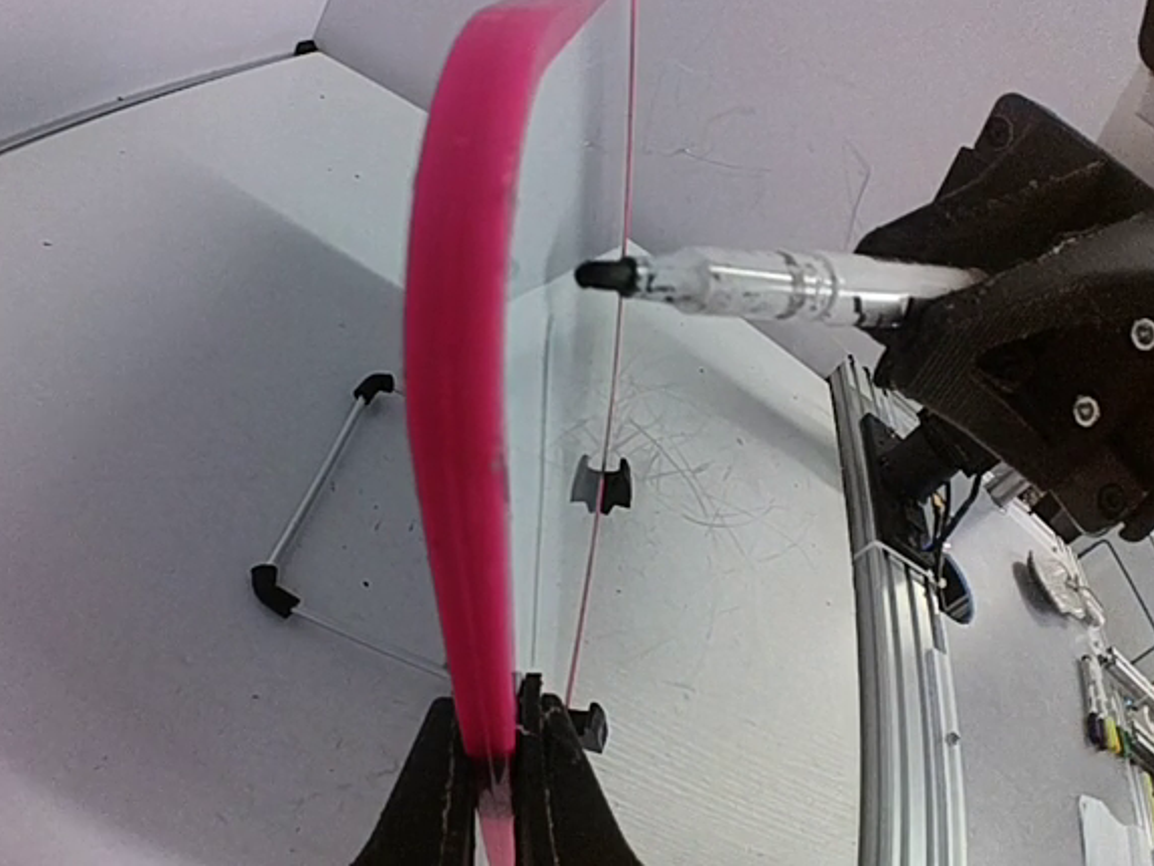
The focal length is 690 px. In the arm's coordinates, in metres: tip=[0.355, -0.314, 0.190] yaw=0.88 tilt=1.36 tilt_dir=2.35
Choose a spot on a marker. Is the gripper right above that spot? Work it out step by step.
Marker: pixel (790, 286)
Spot straight below the gripper: below the picture
Offset right in the picture: about 0.006 m
Offset up in the picture: about 0.026 m
Picture right, in the arm's axes = (cos(yaw), sin(yaw)) = (cos(0.88), sin(0.88)) = (0.637, 0.771)
Picture up, in the arm's axes = (-sin(yaw), cos(yaw)) = (-0.771, 0.637)
Move = offset right * picture right + offset up * picture up = 0.006 * (0.637, 0.771) + 0.026 * (-0.771, 0.637) = (-0.016, 0.021) m
New position = tip + move = (0.355, -0.314) + (-0.016, 0.021) = (0.339, -0.293) m
Distance to move = sqrt((-0.016)^2 + 0.021^2) = 0.026 m
Lined up (within 0.02 m)? 0.026 >= 0.02, so no
